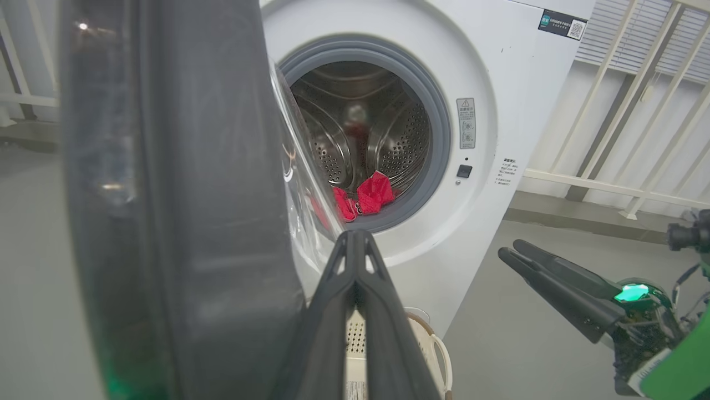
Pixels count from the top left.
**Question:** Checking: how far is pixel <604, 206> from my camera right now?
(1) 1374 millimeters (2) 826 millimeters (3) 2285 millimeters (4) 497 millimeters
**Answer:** (1)

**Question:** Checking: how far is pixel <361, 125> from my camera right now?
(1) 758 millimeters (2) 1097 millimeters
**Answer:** (1)

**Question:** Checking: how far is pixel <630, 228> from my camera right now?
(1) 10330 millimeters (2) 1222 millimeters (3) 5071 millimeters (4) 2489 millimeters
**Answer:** (2)

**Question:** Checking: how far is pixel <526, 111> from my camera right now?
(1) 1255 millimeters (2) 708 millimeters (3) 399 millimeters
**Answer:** (3)

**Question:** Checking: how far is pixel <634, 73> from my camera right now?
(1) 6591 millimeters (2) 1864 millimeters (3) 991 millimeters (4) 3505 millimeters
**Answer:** (3)

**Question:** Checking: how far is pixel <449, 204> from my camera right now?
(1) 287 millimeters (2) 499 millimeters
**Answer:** (2)

